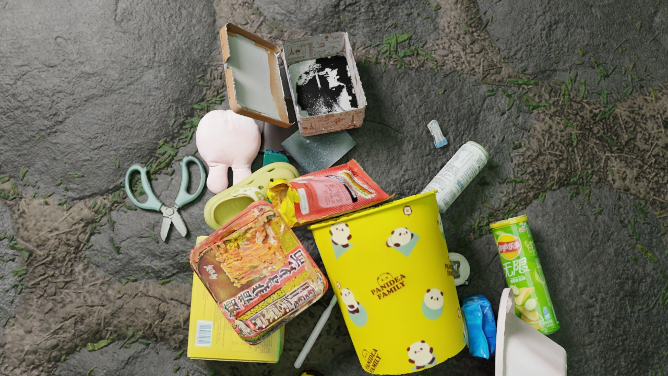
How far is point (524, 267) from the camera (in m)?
0.863
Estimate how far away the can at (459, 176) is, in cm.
92.7
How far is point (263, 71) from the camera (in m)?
0.820
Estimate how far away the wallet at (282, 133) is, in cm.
93.9
